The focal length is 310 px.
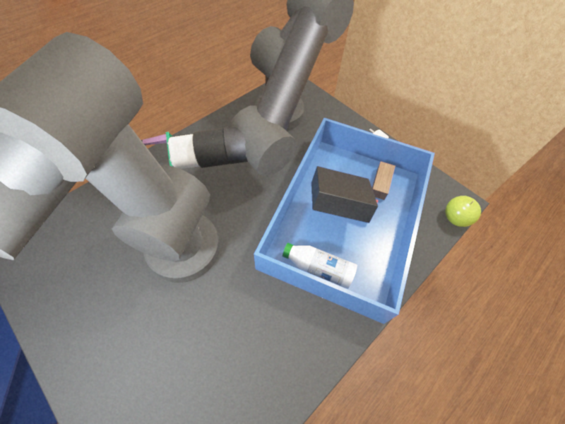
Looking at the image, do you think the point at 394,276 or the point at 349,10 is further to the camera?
the point at 349,10

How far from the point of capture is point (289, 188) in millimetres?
624

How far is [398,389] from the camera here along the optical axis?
3.807 feet

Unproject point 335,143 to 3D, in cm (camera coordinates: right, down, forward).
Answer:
(13.3, -17.2, 77.4)

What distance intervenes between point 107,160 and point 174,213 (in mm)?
126

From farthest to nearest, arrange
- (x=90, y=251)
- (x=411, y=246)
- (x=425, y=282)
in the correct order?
(x=425, y=282), (x=90, y=251), (x=411, y=246)

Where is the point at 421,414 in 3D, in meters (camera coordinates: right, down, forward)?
(0.502, 0.732, 1.121)

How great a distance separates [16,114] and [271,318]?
458 millimetres

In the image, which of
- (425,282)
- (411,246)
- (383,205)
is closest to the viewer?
(411,246)

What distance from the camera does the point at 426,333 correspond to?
4.156 feet

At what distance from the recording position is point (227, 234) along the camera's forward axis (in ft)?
2.130

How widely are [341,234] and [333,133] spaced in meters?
0.257

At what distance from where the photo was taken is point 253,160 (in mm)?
597

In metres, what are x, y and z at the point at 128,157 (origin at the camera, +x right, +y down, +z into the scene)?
(-0.188, -0.067, 0.377)

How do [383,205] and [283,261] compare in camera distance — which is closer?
[283,261]

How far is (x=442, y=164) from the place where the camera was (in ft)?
3.540

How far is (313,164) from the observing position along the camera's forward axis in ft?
2.466

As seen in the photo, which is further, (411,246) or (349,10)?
(349,10)

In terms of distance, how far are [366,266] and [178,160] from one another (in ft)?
1.407

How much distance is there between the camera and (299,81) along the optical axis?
0.621m

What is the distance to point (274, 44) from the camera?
65.7 centimetres

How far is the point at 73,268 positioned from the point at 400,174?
732 millimetres

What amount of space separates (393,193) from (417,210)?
108mm
